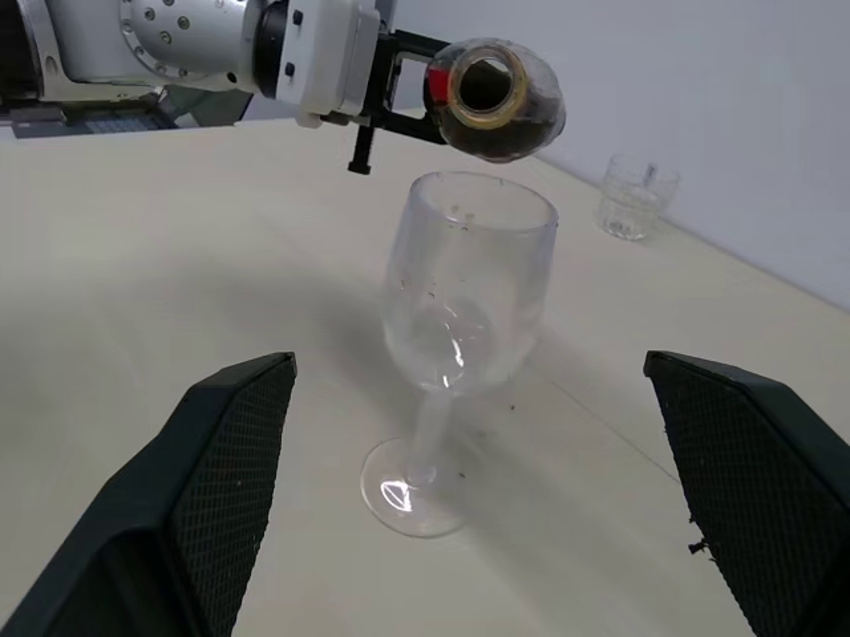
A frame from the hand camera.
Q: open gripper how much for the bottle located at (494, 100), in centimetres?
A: 5.3 centimetres
